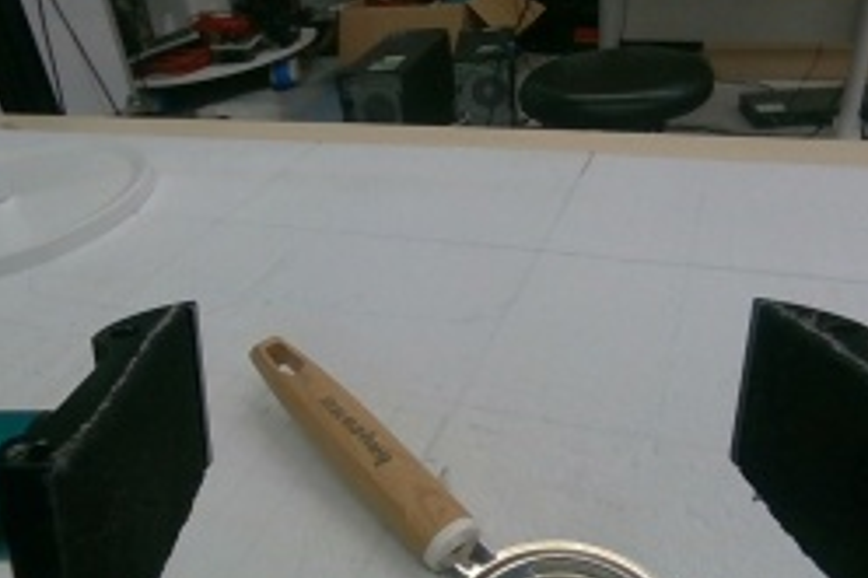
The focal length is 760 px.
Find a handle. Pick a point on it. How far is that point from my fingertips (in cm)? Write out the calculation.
Where the fingertips would meet: pixel (451, 362), depth ≈ 11.2 cm
Handle: pixel (379, 467), depth ≈ 24.4 cm
Forward = object depth - fingertip depth = 24.4 - 11.2 = 13.2 cm
Right of the fingertips ≈ -1.3 cm
Down from the fingertips ≈ 4.2 cm
Total distance = √(forward² + right² + down²) = √(13.2² + (-1.3)² + 4.2²) = 13.9 cm
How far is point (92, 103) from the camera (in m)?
2.439
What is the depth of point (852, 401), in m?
0.080
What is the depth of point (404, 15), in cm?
283.8
